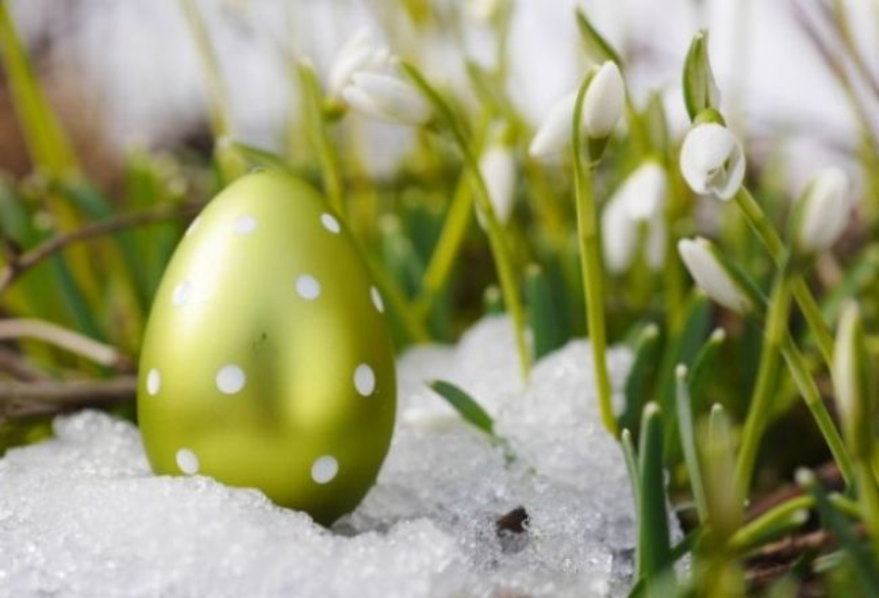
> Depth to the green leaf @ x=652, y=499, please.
0.264 m
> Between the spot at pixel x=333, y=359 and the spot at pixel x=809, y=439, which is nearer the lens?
The spot at pixel x=333, y=359
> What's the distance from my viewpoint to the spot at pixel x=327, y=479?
0.292 m
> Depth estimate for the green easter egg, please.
0.287 m
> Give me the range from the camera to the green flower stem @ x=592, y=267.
0.293 m
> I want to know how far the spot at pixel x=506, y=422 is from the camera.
0.335 m
